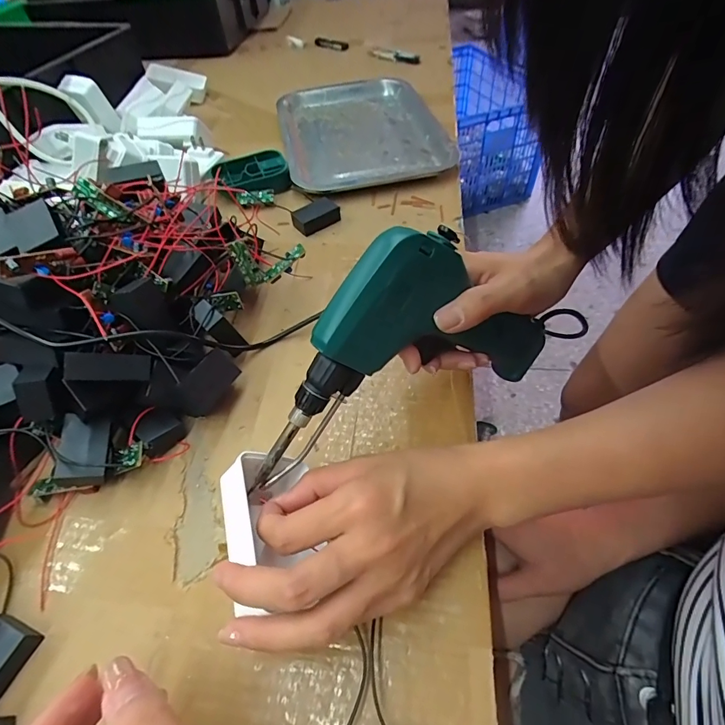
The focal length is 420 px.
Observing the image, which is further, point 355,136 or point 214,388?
point 355,136

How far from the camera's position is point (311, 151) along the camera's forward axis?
57.4 centimetres

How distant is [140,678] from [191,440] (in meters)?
0.163

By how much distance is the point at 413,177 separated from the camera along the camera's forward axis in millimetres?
506

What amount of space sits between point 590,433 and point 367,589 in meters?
0.138

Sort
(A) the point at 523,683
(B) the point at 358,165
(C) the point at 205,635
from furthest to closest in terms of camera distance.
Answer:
1. (B) the point at 358,165
2. (A) the point at 523,683
3. (C) the point at 205,635

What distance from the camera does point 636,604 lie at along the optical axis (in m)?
0.319

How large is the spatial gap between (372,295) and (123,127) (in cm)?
59.2

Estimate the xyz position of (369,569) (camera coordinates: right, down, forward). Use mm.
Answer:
(3, 98, 197)

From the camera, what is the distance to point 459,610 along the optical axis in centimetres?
23.7

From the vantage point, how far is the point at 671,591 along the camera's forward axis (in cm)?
31.7

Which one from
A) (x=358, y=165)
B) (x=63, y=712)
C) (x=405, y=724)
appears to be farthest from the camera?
(x=358, y=165)

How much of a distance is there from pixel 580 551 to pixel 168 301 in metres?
0.382

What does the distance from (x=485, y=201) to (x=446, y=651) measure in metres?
1.894

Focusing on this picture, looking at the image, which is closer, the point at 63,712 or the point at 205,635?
the point at 63,712

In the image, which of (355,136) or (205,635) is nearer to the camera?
(205,635)

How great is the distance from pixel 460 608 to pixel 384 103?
0.705 meters

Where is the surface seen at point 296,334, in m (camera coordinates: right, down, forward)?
(-0.058, -0.025, 0.368)

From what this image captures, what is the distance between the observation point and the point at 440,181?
510 millimetres

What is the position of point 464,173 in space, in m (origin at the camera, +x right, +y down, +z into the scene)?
(0.428, -0.794, 1.751)

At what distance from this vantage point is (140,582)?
257 mm

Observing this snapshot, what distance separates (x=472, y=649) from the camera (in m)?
0.226

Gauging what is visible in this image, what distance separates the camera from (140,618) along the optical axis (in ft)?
0.804
